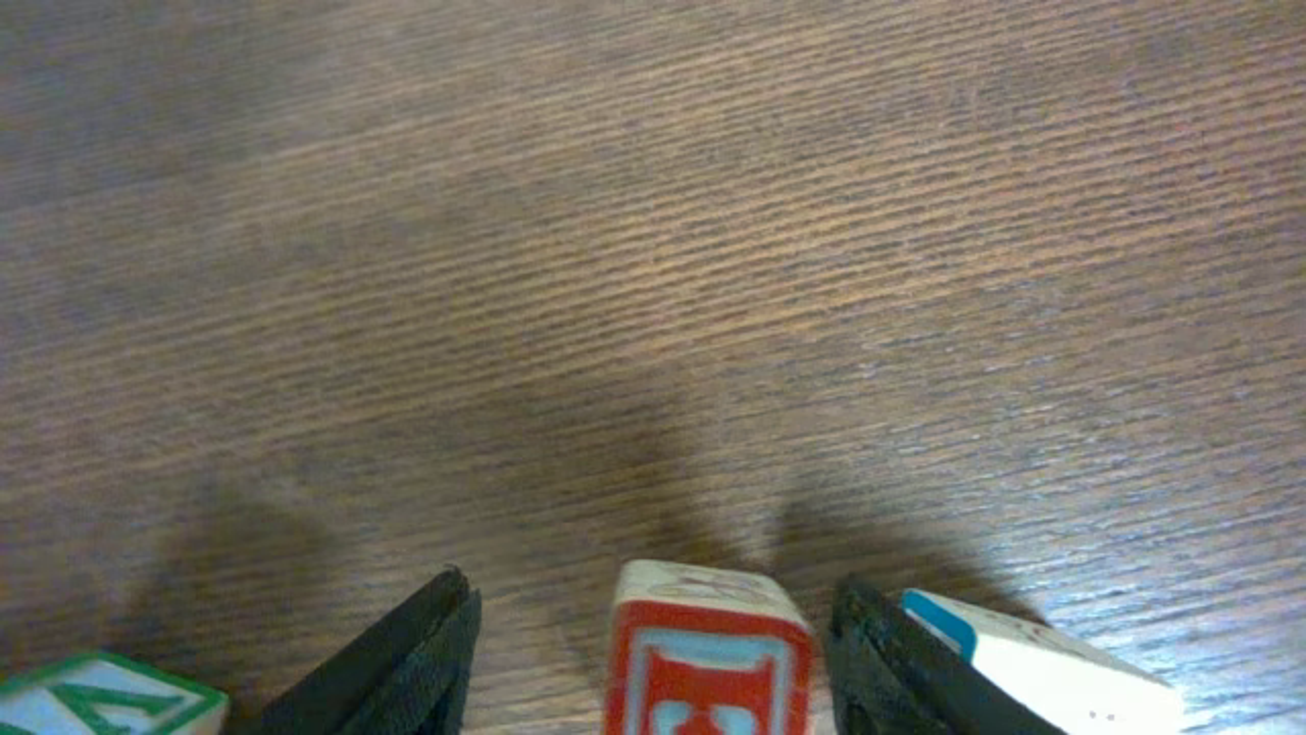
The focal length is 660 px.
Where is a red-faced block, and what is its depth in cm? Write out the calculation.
Pixel: (709, 664)
Edge pixels: (611, 648), (811, 648)
Span in pixels = 811 - 611 = 200 px
True span: about 2.8 cm
Depth = focal length * true span / span in pixels = 660 * 2.8 / 200 = 9.2 cm
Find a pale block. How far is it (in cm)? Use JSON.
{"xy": [96, 695], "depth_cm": 11.5}
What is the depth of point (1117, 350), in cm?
13.1
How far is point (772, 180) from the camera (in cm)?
13.6
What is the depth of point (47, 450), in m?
0.134
